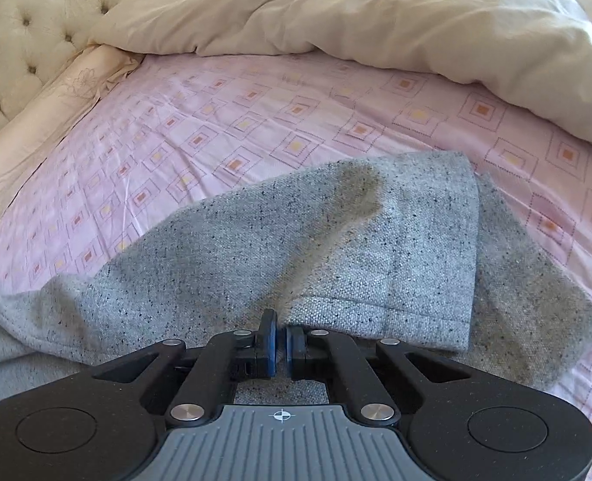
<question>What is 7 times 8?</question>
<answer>Seven times eight is 56.</answer>
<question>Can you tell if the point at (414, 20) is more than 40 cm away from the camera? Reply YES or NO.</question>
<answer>NO</answer>
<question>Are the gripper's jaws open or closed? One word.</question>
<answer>Closed</answer>
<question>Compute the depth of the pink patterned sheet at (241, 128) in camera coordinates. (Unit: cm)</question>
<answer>Looking through the camera, the pink patterned sheet at (241, 128) is about 31.1 cm away.</answer>
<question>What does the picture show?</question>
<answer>A black gripper is over a grey piece of fabric lying on a pink patterned sheet, with cream padded fabric around the far edge.</answer>
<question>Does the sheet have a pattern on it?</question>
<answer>Yes, it does.</answer>
